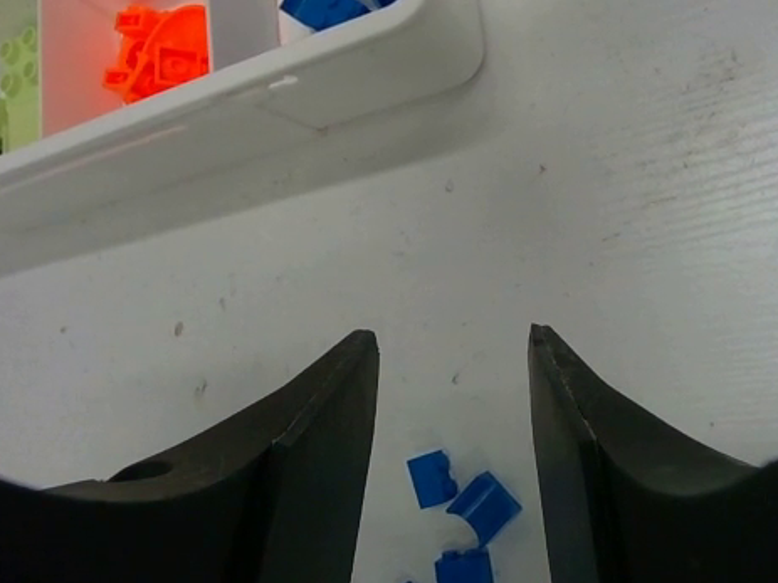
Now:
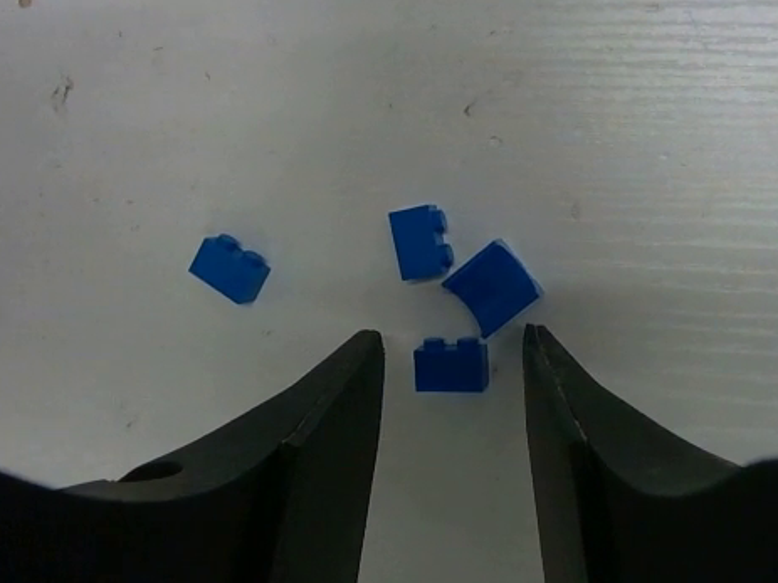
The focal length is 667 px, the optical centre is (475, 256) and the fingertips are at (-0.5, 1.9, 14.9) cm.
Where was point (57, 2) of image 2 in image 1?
[198, 330]
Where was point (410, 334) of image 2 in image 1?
[430, 552]
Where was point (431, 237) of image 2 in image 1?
[438, 475]
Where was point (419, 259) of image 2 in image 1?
[431, 492]
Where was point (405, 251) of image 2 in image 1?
[421, 487]
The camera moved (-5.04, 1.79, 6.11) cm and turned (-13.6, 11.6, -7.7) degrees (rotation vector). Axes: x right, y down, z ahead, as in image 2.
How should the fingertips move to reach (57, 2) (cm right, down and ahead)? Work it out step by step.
In image 1: (198, 330)
Lens distortion: small
With the camera's turn undone = (198, 330) rotated by (13.6, -11.6, 7.7) degrees = (21, 117)
Shift in y = 117 - 2 = 115 px
Pixels from centre = 117 - 256 = -139 px
Depth = (focal length * move down - pixels from centre * move ahead) / shift = (667 * 1.79 - (-139) * 6.11) / 115 = (1193.93 - (-849.29)) / 115 = 2043.22 / 115 = 17.8 cm
Right of the camera ≈ -11.4 cm
Down from the camera ≈ -6.9 cm
Offset = (right, down, depth) - fingertips = (-11.4, -6.9, 17.8) - (-0.5, 1.9, 14.9) = (-10.9, -8.8, 2.9) cm
Between the fingers? no
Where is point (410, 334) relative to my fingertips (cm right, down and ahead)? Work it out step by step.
In image 1: (430, 552)
Lens distortion: small
With the camera's turn undone = (430, 552) rotated by (13.6, -11.6, 7.7) degrees = (270, 368)
Shift in x = 270 - 410 = -140 px
Pixels from centre = 270 - 475 = -205 px
Depth = (focal length * move right - pixels from centre * move ahead) / shift = (667 * (-5.04) - (-205) * 6.11) / (-140) = (-3361.68 - (-1252.55)) / (-140) = -2109.13 / (-140) = 15.1 cm
Right of the camera = (x - centre x) * depth / focal length = (410 - 475) * 15.1 / 667 = -1.5 cm
Down from the camera = (y - centre y) * depth / focal length = (334 - 256) * 15.1 / 667 = 1.8 cm
Offset = (right, down, depth) - fingertips = (-1.5, 1.8, 15.1) - (-0.5, 1.9, 14.9) = (-1.0, -0.1, 0.2) cm
Between the fingers? yes
